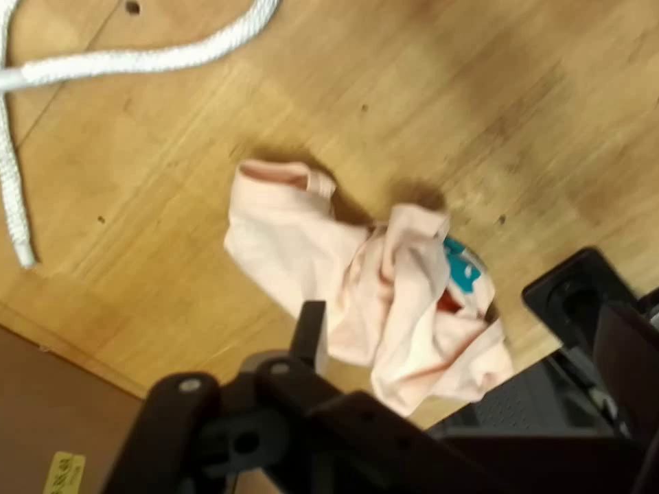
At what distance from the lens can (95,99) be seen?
384 millimetres

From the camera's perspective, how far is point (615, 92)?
0.347 m

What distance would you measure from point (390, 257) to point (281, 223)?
0.271ft

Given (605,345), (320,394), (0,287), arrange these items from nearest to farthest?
(320,394)
(605,345)
(0,287)

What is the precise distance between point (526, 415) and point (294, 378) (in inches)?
47.81

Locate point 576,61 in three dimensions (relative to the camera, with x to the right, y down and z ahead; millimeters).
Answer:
(172, -130, 339)

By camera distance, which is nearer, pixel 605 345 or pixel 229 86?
pixel 605 345

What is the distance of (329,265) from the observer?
0.382m

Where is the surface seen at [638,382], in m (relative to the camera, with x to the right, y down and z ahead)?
(0.083, 0.037, 0.130)

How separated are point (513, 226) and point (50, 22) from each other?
1.217ft

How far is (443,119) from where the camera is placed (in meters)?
0.370

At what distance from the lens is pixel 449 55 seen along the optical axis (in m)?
0.346

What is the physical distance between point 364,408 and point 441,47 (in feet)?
1.015

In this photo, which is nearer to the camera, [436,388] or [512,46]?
[512,46]

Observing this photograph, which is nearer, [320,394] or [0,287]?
[320,394]

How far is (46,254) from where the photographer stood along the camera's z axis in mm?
460

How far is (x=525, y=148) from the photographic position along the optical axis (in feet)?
1.231

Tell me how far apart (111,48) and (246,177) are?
0.131 metres

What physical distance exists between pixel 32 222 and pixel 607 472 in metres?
0.470

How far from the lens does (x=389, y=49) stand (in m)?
0.347

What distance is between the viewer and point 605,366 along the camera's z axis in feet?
0.488

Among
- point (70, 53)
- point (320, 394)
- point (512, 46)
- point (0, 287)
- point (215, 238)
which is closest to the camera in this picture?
point (320, 394)

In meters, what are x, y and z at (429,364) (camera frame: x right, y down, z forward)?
(0.077, 0.090, 0.381)
